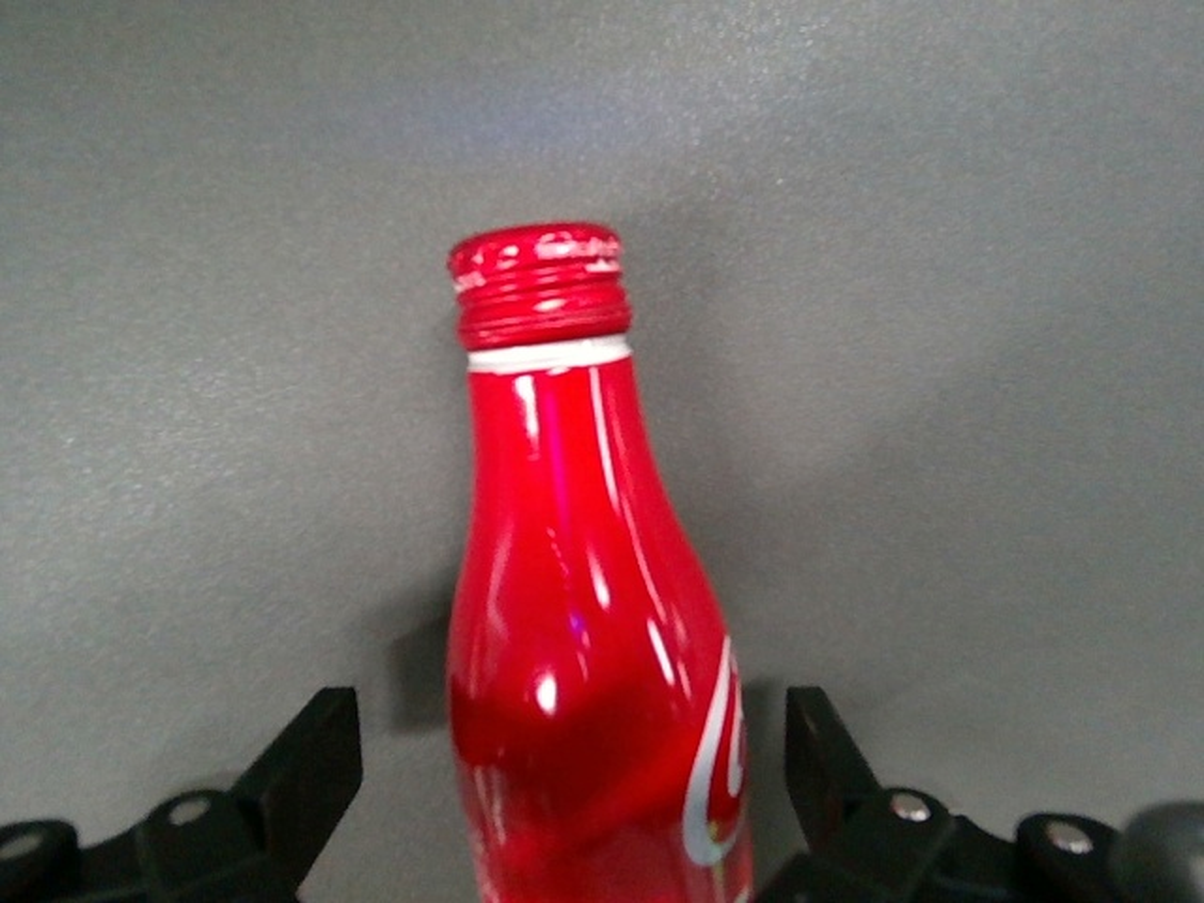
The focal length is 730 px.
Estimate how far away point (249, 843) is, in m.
0.09
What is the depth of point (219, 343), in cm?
13.6
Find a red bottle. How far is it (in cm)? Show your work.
Position in the image: (599, 742)
Edge pixels: (460, 577), (695, 559)
Size in the image = √((695 − 460)² + (577 − 559)²) = 236 px
Real size ≈ 4.1 cm
Depth = focal length × real size / size in the image = 730 × 4.1 / 236 = 12.7 cm
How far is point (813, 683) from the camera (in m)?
0.15
